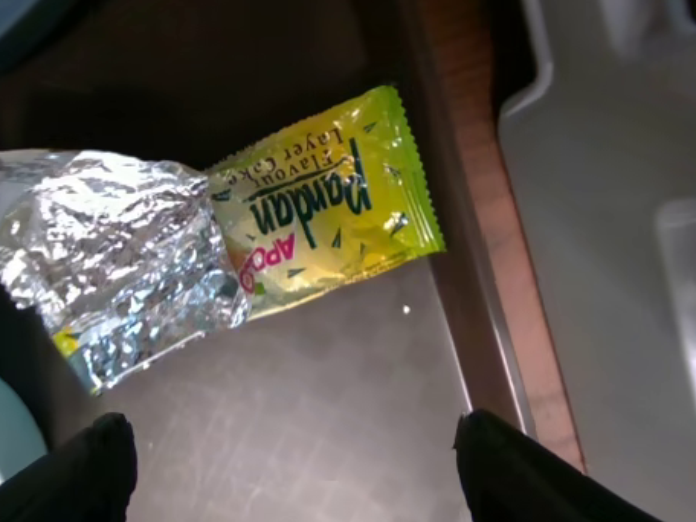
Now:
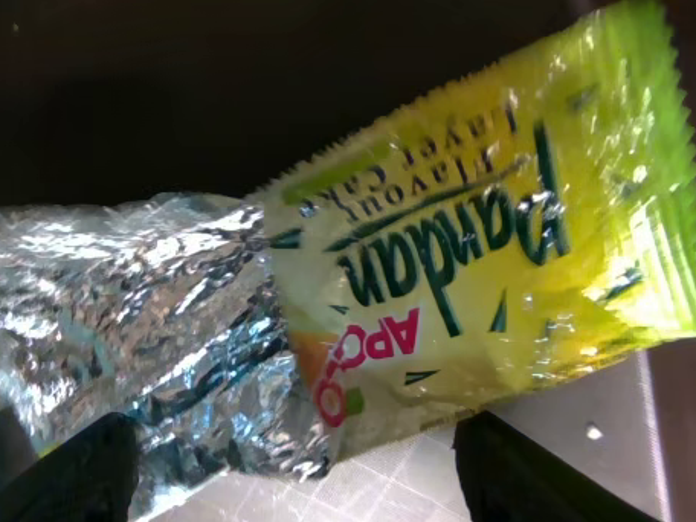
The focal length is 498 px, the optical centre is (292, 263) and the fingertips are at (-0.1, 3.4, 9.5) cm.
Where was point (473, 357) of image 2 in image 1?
[324, 261]
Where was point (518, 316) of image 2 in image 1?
[347, 240]
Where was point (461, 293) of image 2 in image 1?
[317, 227]
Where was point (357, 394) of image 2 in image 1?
[261, 285]
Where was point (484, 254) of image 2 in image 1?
[328, 206]
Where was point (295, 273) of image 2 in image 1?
[226, 215]
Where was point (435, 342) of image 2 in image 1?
[303, 252]
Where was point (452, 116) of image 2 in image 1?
[310, 134]
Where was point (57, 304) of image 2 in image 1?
[73, 237]
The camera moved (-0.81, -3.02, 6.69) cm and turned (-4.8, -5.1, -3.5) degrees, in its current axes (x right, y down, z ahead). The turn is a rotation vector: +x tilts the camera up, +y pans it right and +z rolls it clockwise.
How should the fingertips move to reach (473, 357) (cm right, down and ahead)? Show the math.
Same point in image 1: (324, 261)
Lens distortion: small
Corrected for the turn = (324, 261) rotated by (4.8, 5.1, 3.5) degrees = (370, 222)
Disparity in y = 222 - 357 = -135 px
Pixels from centre = 222 - 263 = -41 px
Depth = (focal length * move down - pixels from centre * move ahead) / disparity = (498 * (-3.02) - (-41) * 6.69) / (-135) = (-1503.96 - (-274.29)) / (-135) = -1229.67 / (-135) = 9.1 cm
Right of the camera = (x - centre x) * depth / focal length = (473 - 292) * 9.1 / 498 = 3.3 cm
Down from the camera = (y - centre y) * depth / focal length = (357 - 263) * 9.1 / 498 = 1.7 cm
Offset = (right, down, depth) - fingertips = (3.3, 1.7, 9.1) - (-0.1, 3.4, 9.5) = (3.4, -1.7, -0.4) cm
If I closed now, would that point be between the fingertips? maybe
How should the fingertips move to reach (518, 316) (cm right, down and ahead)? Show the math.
Same point in image 1: (347, 240)
Lens distortion: small
Corrected for the turn = (347, 240) rotated by (4.8, 5.1, 3.5) degrees = (396, 202)
Disparity in x = 396 - 518 = -122 px
Pixels from centre = 396 - 292 = 104 px
Depth = (focal length * move right - pixels from centre * move ahead) / disparity = (498 * (-0.81) - 104 * 6.69) / (-122) = (-403.38 - 695.76) / (-122) = -1099.14 / (-122) = 9.0 cm
Right of the camera = (x - centre x) * depth / focal length = (518 - 292) * 9.0 / 498 = 4.1 cm
Down from the camera = (y - centre y) * depth / focal length = (316 - 263) * 9.0 / 498 = 1.0 cm
Offset = (right, down, depth) - fingertips = (4.1, 1.0, 9.0) - (-0.1, 3.4, 9.5) = (4.2, -2.4, -0.5) cm
If I closed now, would that point be between the fingertips? no
